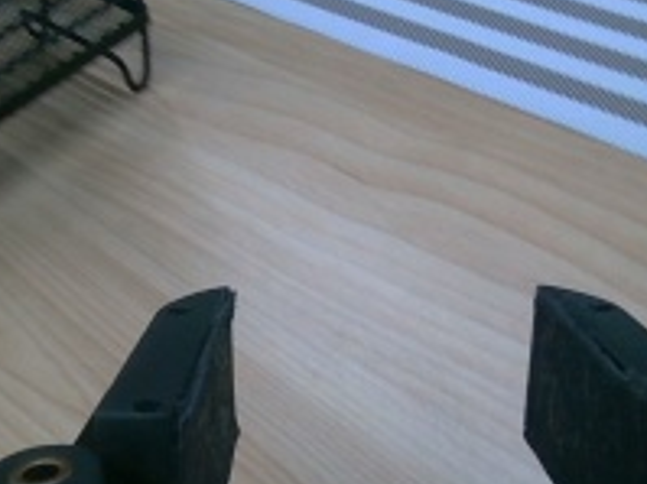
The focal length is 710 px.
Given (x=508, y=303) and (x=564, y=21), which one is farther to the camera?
(x=564, y=21)

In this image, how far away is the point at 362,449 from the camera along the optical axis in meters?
0.17

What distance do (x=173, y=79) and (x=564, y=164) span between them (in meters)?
0.14

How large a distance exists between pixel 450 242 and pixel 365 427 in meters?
0.06

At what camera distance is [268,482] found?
164mm

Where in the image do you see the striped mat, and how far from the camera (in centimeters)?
[544,14], 27.9 centimeters

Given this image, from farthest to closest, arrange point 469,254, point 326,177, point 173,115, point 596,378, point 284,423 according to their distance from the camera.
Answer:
point 173,115 → point 326,177 → point 469,254 → point 284,423 → point 596,378

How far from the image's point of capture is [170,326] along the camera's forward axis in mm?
90

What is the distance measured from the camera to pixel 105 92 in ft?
0.88

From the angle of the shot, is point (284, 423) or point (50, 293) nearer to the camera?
point (284, 423)

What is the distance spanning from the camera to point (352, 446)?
0.552ft

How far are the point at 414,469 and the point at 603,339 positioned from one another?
0.09m

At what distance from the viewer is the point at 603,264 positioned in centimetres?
19.9

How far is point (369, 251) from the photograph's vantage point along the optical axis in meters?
0.21

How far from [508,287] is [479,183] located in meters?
0.04

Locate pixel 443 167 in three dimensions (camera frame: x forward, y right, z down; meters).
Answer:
(0.229, 0.038, -0.024)

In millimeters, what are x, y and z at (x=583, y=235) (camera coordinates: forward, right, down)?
(206, 76, -2)

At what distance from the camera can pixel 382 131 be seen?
24.1 cm
